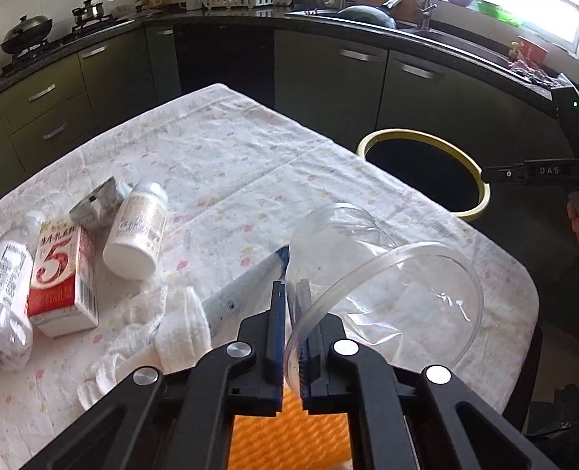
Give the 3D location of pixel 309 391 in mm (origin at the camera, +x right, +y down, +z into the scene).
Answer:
(5, 40, 69)

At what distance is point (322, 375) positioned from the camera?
2.88 inches

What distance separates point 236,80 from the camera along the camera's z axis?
1067 millimetres

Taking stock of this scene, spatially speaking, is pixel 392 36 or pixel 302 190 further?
pixel 392 36

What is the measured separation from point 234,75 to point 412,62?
0.71 m

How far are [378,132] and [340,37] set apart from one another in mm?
448

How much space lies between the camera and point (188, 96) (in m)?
0.42

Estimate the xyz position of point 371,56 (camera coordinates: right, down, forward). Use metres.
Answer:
(0.233, -0.498, 0.704)

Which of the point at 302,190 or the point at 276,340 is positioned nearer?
the point at 276,340

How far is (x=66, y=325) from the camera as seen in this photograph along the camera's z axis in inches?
7.05

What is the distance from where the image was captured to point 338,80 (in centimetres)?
82.2

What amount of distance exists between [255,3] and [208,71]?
388 millimetres

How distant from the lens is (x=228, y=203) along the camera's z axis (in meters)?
0.30

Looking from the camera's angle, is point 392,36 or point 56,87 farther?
point 56,87

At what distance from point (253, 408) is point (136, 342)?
0.16m

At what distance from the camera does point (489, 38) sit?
2.617ft

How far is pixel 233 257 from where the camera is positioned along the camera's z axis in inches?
9.97

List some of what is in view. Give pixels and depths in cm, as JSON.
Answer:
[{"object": "cloth-covered counter", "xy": [211, 153], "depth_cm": 35.7}]
